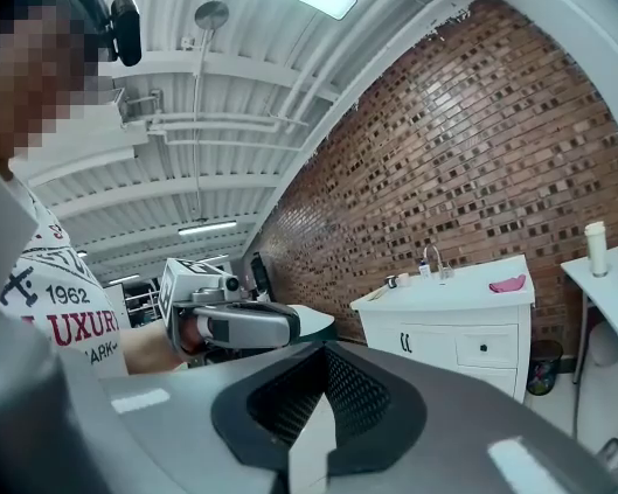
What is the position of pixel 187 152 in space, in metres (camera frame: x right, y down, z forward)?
(-1.756, -1.351, 2.155)

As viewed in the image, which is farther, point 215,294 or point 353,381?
point 215,294

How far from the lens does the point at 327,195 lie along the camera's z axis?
6.910ft

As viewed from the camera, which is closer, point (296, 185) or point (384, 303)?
point (384, 303)

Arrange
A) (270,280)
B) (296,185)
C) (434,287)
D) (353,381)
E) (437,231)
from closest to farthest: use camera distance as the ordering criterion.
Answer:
1. (353,381)
2. (434,287)
3. (437,231)
4. (296,185)
5. (270,280)

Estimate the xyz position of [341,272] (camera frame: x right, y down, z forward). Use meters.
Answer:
(0.393, 0.311, 2.083)

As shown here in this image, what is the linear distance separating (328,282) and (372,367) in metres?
2.330

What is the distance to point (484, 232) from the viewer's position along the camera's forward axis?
2.558 feet

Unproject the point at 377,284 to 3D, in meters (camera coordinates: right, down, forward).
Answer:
(0.672, 0.366, 1.616)

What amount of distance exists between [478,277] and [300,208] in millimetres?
2400

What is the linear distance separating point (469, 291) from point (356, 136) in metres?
1.663

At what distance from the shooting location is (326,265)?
2.337 meters

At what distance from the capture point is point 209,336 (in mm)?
156

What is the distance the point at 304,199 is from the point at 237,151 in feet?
4.232

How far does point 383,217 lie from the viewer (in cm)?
145.9

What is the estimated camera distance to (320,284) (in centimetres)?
252.7

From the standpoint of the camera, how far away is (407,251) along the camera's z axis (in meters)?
1.297

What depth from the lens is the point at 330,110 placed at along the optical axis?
1636 mm

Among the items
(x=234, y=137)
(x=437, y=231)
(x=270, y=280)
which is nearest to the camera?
(x=437, y=231)

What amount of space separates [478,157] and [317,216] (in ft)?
6.178

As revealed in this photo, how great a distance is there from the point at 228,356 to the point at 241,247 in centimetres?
537.7

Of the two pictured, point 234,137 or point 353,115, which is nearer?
point 353,115

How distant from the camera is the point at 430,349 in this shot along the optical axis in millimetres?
708
